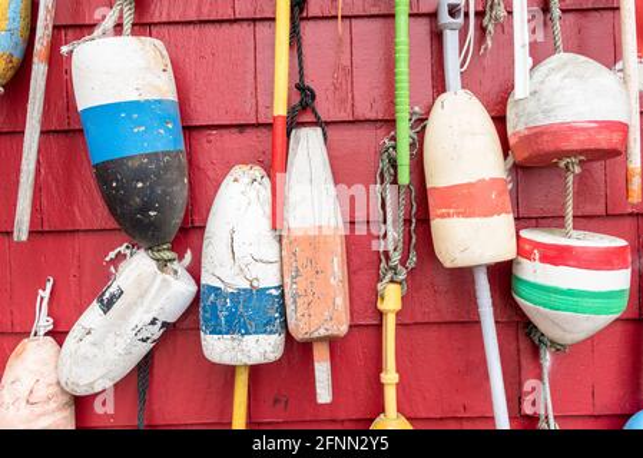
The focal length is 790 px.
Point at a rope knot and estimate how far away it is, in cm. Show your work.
Pixel: (543, 339)
Edges: (526, 329), (564, 351)
Span in pixels = √((564 - 526)² + (351 - 329)²) = 44 px
Real span ≈ 7.2 cm
Depth = focal length · real span / span in pixels = 790 · 7.2 / 44 = 129.3 cm
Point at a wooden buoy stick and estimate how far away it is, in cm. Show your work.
Pixel: (491, 347)
Edges: (479, 266), (503, 428)
Span in pixels = √((503 - 479)² + (428 - 266)²) = 164 px
Real span ≈ 26.1 cm
Depth = focal length · real span / span in pixels = 790 · 26.1 / 164 = 125.7 cm
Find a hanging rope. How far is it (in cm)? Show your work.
Pixel: (387, 211)
Edges: (381, 295), (414, 109)
Span in pixels = √((414 - 381)² + (295 - 109)²) = 189 px
Real span ≈ 30.8 cm
Depth = focal length · real span / span in pixels = 790 · 30.8 / 189 = 128.7 cm
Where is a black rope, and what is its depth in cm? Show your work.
Pixel: (142, 387)
Edges: (139, 428), (151, 349)
Span in pixels = √((151 - 139)² + (428 - 349)²) = 80 px
Real span ≈ 13.1 cm
Depth = focal length · real span / span in pixels = 790 · 13.1 / 80 = 129.4 cm
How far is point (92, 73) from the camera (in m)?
1.199
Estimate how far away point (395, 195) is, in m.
1.295
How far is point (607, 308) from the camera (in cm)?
119.3
